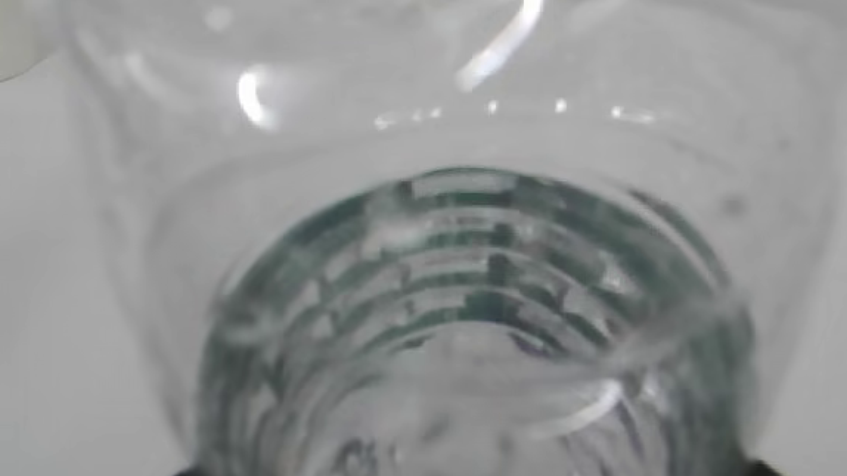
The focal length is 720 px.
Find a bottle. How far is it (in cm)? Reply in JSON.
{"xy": [459, 140], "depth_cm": 35.2}
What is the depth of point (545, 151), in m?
0.34
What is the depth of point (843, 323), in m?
0.26
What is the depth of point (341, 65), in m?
0.40
